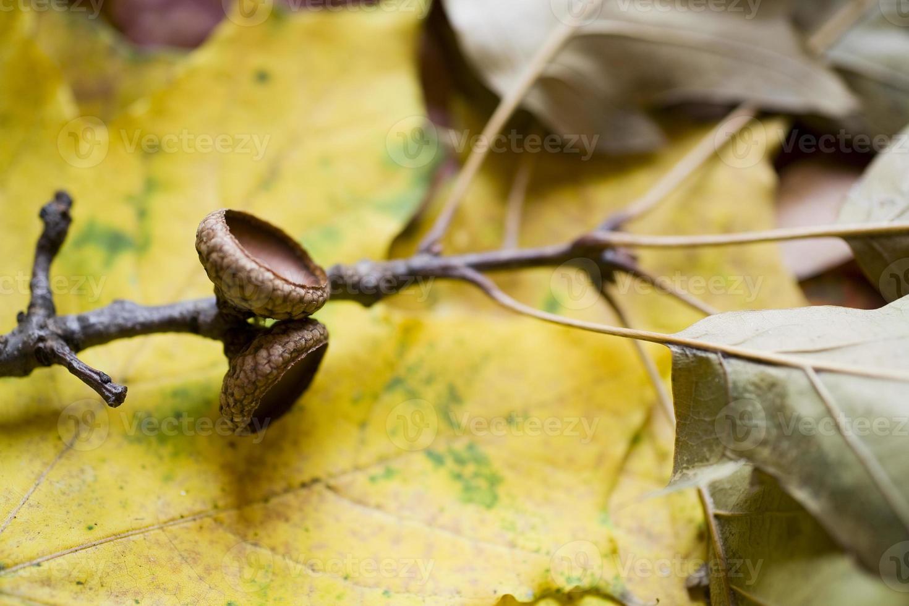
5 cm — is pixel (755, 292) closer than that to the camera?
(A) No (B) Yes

(A)

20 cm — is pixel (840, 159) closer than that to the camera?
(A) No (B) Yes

(B)

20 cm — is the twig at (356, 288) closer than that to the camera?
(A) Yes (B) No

(A)

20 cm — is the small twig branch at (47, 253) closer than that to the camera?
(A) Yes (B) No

(A)

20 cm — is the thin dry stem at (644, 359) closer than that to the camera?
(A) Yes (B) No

(A)

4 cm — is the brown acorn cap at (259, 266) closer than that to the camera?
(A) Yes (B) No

(B)

